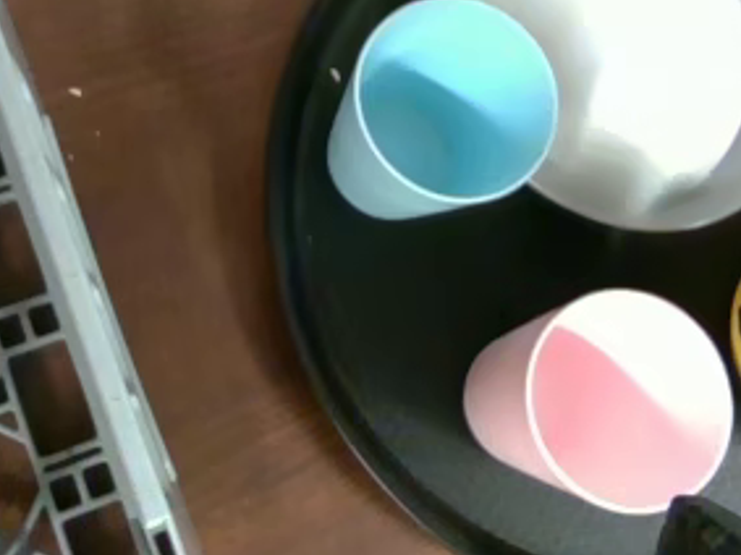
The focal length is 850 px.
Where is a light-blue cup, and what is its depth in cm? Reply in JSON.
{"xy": [443, 129], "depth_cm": 36.0}
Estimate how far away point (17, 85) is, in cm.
26.9
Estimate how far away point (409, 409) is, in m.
0.369
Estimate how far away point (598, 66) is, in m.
0.409
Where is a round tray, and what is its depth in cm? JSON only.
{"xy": [409, 289], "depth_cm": 37.8}
